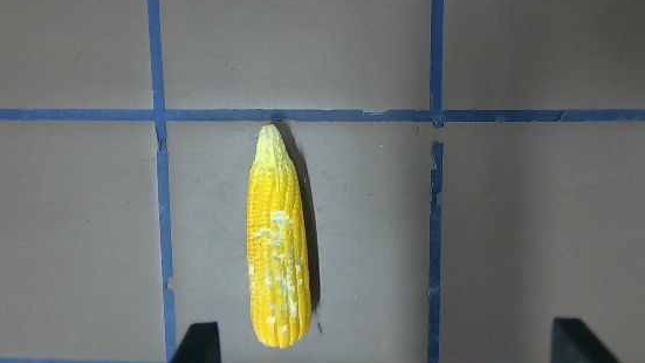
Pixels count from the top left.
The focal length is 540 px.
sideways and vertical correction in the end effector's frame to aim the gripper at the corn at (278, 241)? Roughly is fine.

left: 6 cm, then down: 5 cm

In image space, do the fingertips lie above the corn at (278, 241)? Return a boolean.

false

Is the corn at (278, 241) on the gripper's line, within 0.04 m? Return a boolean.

false

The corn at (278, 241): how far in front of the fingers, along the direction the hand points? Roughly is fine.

25 cm

